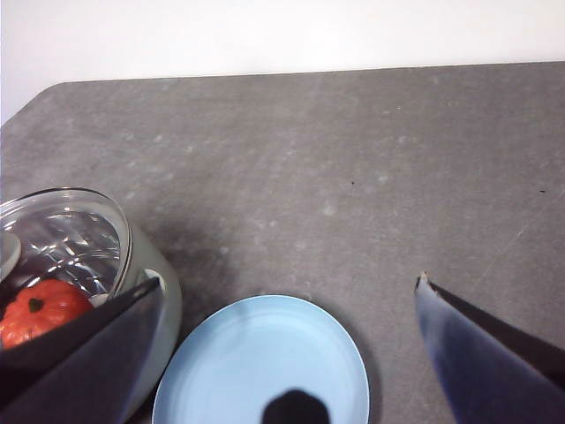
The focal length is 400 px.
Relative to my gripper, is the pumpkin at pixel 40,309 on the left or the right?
Left

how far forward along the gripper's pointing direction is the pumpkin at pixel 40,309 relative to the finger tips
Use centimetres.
19.5 centimetres

